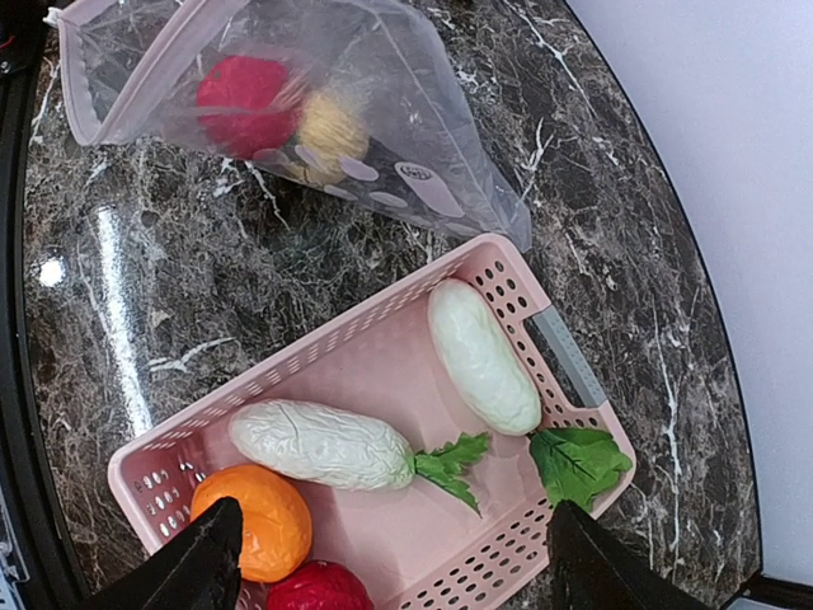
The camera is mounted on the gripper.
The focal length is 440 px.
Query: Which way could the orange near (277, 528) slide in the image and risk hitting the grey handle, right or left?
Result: Right
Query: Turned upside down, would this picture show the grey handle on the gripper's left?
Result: Yes
